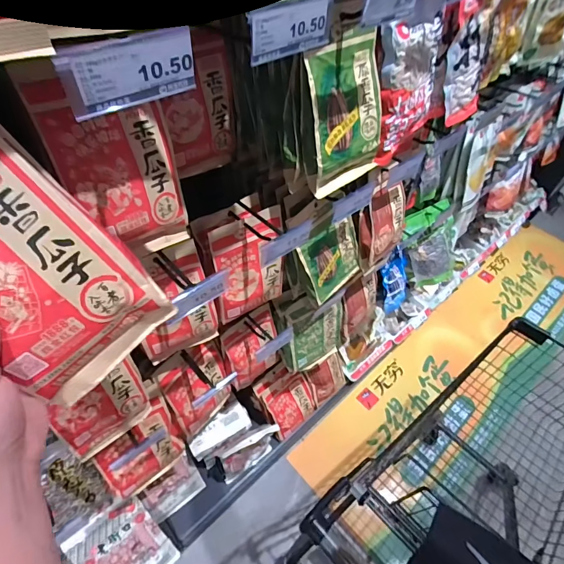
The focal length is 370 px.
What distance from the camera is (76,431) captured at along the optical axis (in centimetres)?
53.8

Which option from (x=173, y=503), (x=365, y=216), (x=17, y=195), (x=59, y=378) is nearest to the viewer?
(x=17, y=195)

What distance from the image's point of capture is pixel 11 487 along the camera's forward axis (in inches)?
10.08

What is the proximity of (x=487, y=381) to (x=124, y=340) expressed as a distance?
109.6cm

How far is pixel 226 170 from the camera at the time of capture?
2.547 ft

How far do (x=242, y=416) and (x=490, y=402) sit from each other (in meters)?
0.723

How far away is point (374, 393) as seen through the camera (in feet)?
5.074

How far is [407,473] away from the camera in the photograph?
99.0 centimetres

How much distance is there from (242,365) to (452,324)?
1.280 meters

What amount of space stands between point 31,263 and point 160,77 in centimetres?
16.9

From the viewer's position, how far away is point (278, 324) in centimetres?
93.9

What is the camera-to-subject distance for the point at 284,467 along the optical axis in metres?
1.358

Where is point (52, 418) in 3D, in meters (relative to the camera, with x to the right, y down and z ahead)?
(-0.309, 0.184, 0.506)

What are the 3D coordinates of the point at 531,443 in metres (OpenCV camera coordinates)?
(0.673, 0.436, 1.012)

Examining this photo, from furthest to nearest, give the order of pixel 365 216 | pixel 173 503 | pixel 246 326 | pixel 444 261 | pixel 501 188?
pixel 501 188 > pixel 444 261 > pixel 173 503 > pixel 246 326 > pixel 365 216

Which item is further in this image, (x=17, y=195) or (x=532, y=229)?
(x=532, y=229)

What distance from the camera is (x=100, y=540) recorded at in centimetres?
91.8

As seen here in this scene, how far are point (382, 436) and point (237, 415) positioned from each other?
2.159 feet

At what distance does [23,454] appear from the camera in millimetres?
270

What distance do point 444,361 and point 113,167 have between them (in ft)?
5.382

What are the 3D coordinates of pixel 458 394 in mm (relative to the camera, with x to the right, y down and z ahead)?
(519, 331, 1103)

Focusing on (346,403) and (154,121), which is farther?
(346,403)
